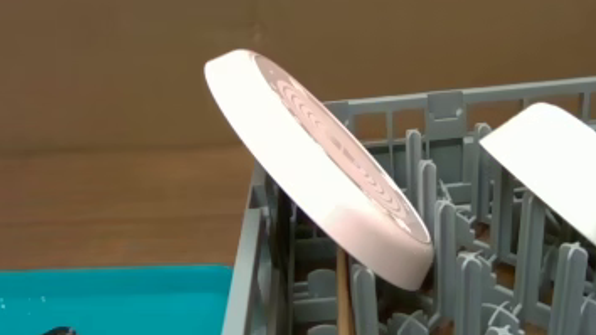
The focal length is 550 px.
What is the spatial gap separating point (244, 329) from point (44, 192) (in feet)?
1.480

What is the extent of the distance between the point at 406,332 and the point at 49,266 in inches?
12.39

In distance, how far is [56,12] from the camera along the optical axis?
62.0 centimetres

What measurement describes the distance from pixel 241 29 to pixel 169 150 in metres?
0.175

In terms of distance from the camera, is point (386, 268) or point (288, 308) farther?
point (288, 308)

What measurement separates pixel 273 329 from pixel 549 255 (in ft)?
0.620

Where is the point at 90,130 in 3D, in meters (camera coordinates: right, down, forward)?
(-0.250, -0.045, 0.684)

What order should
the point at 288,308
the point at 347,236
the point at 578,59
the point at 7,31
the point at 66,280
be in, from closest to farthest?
the point at 347,236 < the point at 288,308 < the point at 66,280 < the point at 578,59 < the point at 7,31

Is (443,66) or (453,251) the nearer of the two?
(453,251)

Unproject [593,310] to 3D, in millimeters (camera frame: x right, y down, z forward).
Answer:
(169, 82, 299)

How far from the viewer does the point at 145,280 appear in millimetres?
416

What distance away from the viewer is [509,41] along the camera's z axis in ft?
1.839

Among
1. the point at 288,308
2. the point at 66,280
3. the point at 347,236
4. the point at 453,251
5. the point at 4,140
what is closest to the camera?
the point at 347,236

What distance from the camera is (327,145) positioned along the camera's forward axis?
290 mm

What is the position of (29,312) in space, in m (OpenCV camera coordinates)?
(-0.195, 0.106, 0.416)

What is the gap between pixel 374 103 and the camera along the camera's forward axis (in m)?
0.448

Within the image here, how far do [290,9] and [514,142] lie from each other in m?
0.332

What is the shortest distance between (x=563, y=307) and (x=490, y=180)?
164 mm

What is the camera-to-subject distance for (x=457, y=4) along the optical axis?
21.71 inches

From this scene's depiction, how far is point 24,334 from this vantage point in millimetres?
393

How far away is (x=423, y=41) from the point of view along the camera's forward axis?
0.574 metres

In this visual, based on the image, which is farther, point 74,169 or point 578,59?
point 74,169

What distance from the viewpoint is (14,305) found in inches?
16.73
